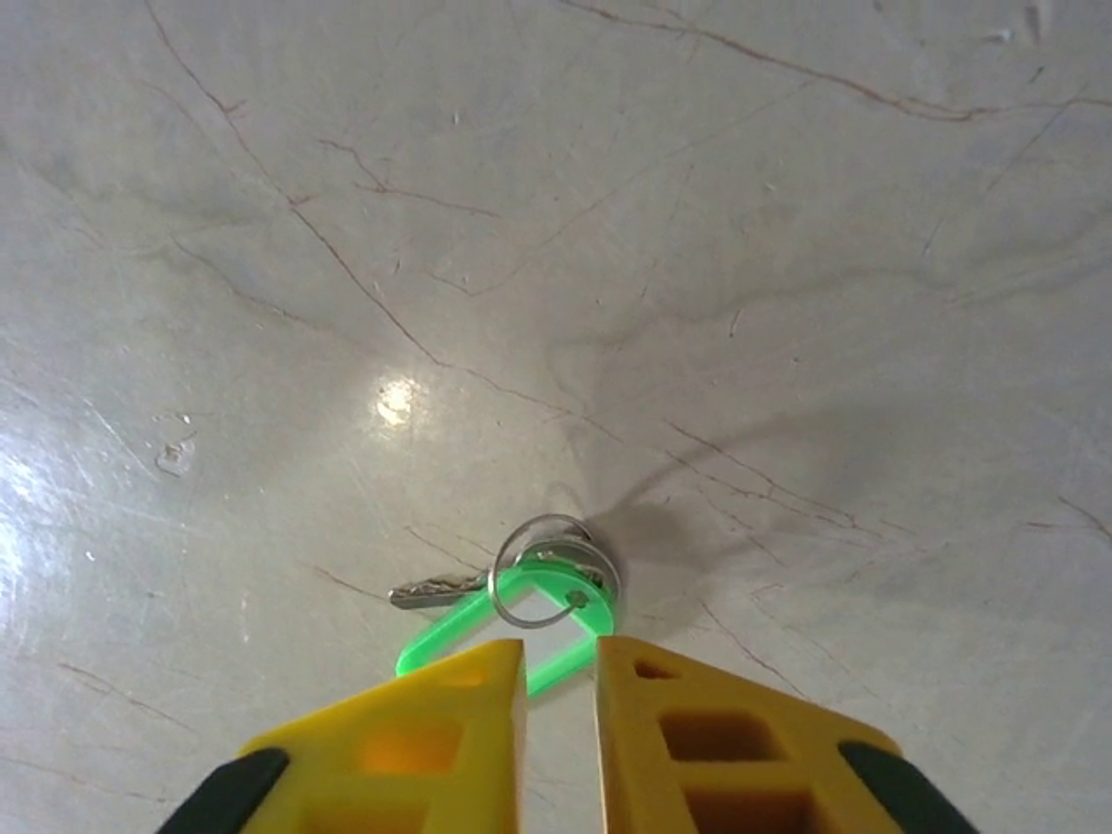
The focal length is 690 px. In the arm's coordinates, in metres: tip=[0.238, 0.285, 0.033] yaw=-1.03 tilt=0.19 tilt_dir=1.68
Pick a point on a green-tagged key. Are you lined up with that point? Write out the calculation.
Green-tagged key: pixel (551, 588)
Spot straight below the gripper: (579, 589)
Offset right in the image ≈ -0.004 m
Offset up in the image ≈ -0.001 m
Image right, in the arm's axes = (cos(yaw), sin(yaw)) = (cos(-1.03), sin(-1.03)) = (0.515, -0.857)
Image up, in the arm's axes = (-sin(yaw), cos(yaw)) = (0.857, 0.515)
Move = offset right * image right + offset up * image up = -0.004 * (0.515, -0.857) + (-0.001) * (0.857, 0.515) = (-0.003, 0.003) m
New position = tip + move = (0.238, 0.285) + (-0.003, 0.003) = (0.235, 0.288) m
Distance to move = sqrt((-0.003)^2 + 0.003^2) = 0.004 m
Lined up (within 0.02 m)? 0.004 < 0.02, so yes
